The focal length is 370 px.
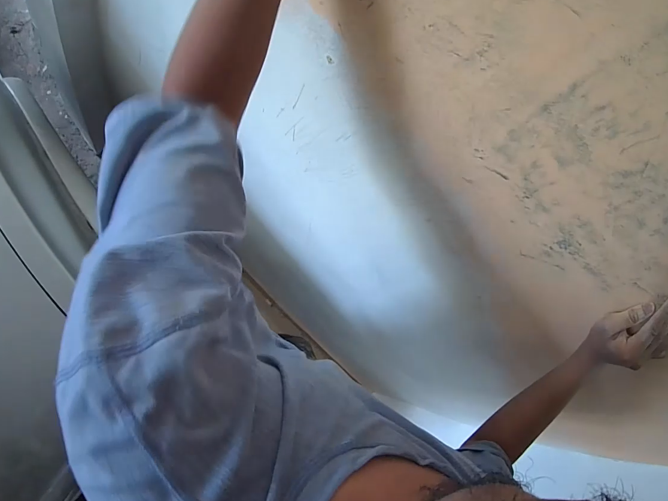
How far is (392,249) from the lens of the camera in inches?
23.15

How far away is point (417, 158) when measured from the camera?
0.41 meters

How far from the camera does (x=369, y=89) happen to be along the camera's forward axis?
378 millimetres

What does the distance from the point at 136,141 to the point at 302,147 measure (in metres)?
0.35

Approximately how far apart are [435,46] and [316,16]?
14.0 cm

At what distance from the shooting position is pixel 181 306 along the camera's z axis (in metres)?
0.17

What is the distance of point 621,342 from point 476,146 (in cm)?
27.8

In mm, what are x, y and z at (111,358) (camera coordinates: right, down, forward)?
(-100, 51, 138)

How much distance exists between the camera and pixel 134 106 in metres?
0.22

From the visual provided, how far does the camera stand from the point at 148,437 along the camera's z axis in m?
0.13

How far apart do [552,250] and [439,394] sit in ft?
2.52

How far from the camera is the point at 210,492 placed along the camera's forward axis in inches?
5.27

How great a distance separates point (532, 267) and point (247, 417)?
1.219ft

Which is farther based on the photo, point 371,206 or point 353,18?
point 371,206

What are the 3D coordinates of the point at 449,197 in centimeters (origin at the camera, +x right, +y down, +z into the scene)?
(13.8, -6.2, 42.0)

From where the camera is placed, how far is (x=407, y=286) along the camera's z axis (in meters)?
0.65

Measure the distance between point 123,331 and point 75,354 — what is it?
29 millimetres

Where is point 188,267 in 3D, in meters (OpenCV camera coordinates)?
(-0.078, 0.010, 0.186)

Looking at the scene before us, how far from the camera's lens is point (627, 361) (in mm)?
303
